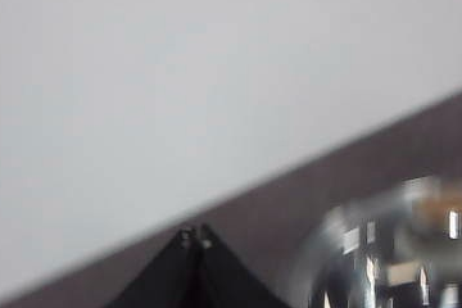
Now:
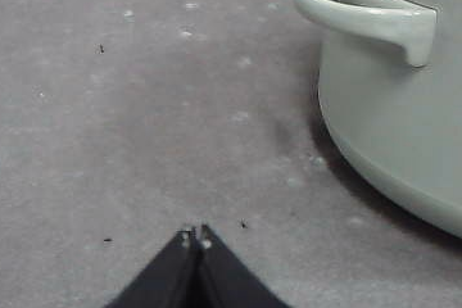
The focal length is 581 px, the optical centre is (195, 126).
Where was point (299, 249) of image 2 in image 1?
out of view
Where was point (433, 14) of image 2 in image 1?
out of view
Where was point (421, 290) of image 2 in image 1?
out of view
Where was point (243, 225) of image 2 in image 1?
out of view
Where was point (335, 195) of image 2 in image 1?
out of view
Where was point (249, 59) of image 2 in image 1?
out of view
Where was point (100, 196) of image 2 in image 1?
out of view
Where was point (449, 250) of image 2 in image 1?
out of view
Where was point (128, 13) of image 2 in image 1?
out of view
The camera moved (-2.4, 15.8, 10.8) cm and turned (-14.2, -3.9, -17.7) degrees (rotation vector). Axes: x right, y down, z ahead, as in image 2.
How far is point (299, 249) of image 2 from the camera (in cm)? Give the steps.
Match in image 1: out of view, so can't triangulate
Estimated depth ≈ 28.9 cm
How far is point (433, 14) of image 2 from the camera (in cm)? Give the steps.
Match in image 1: out of view, so can't triangulate
Estimated depth ≈ 22.7 cm
